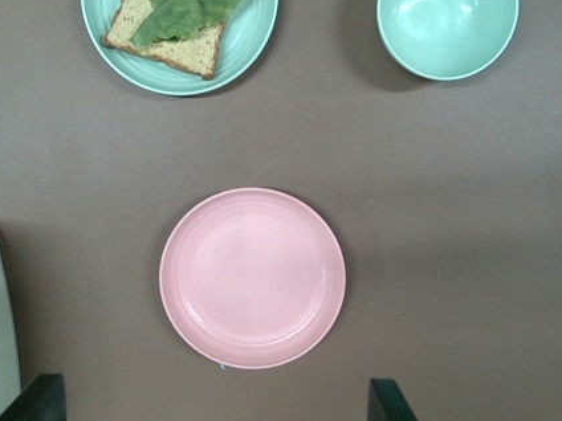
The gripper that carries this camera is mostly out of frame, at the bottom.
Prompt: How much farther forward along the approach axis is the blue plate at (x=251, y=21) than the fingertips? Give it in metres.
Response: ~0.383 metres.

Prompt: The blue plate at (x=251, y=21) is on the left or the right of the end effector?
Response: Right.

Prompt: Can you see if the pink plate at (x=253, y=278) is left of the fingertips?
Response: No.

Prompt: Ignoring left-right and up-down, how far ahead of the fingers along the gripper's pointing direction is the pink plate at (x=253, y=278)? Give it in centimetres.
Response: ~40.0 centimetres.

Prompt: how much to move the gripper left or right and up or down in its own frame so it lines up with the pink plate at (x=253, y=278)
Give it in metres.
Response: Right: 0.013 metres, down: 0.046 metres.

